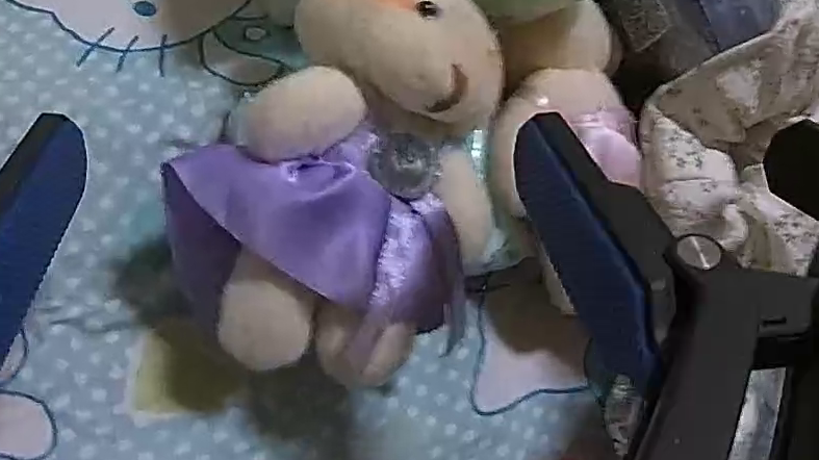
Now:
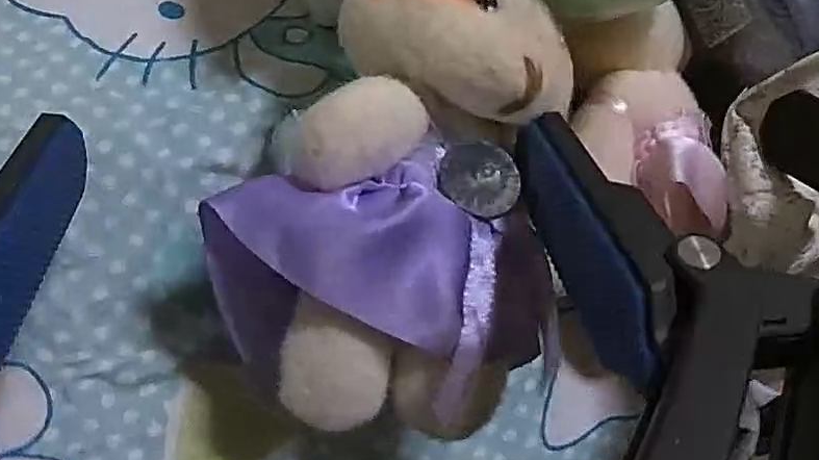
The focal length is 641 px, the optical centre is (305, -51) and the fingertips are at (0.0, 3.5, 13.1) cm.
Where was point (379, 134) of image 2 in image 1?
[321, 117]
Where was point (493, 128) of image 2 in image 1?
[424, 122]
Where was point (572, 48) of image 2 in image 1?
[504, 49]
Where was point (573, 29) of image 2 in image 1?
[505, 31]
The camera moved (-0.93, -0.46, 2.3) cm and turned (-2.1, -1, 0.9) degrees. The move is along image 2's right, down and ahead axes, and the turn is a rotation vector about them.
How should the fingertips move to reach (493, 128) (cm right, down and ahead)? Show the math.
Match in image 1: (424, 122)
Lens distortion: too large to triangulate
Depth ≈ 11.1 cm
Right of the camera ≈ 3.5 cm
Down from the camera ≈ 3.3 cm
Offset = (right, down, depth) − fingertips = (3.5, 3.3, 11.1) − (0.0, 3.5, 13.1) = (3.5, -0.2, -2.0) cm
Between the fingers? maybe
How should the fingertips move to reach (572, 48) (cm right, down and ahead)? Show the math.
Match in image 1: (504, 49)
Lens distortion: too large to triangulate
Depth ≈ 14.8 cm
Right of the camera ≈ 6.7 cm
Down from the camera ≈ 2.4 cm
Offset = (right, down, depth) − fingertips = (6.7, 2.4, 14.8) − (0.0, 3.5, 13.1) = (6.7, -1.1, 1.7) cm
Between the fingers? no
